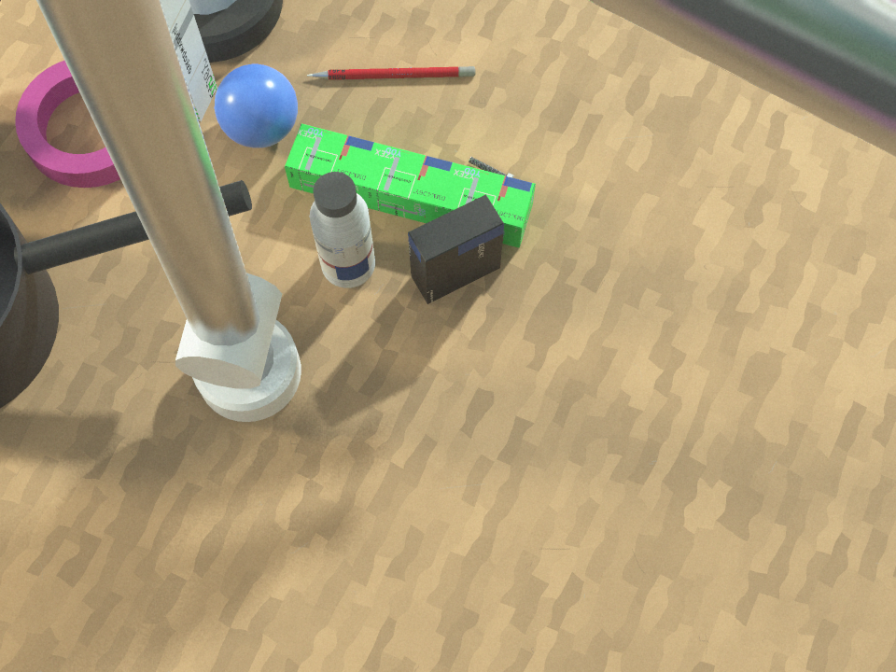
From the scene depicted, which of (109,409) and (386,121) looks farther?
(386,121)

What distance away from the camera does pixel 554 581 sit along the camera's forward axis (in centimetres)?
87.0

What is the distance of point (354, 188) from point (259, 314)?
11.1 cm

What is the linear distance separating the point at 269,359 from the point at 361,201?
0.438 feet

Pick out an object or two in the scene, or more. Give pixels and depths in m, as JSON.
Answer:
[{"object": "pen", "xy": [396, 73], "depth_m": 1.016}]

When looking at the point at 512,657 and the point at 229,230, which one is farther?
the point at 512,657

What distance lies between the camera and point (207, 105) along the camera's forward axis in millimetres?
1011

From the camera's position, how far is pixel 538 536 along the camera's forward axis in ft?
2.89

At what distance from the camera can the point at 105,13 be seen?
1.531 feet

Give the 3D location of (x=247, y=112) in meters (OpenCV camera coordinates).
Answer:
(-0.157, -0.175, 0.944)

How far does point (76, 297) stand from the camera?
95.1 centimetres

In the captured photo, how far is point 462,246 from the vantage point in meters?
0.88

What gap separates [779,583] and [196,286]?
1.532 ft

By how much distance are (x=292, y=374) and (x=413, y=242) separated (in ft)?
0.44

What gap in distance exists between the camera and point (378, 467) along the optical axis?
2.956ft

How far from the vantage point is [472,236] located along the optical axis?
34.67 inches

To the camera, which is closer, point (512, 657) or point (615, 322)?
point (512, 657)

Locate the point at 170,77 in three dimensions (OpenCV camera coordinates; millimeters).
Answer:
(-122, -114, 529)
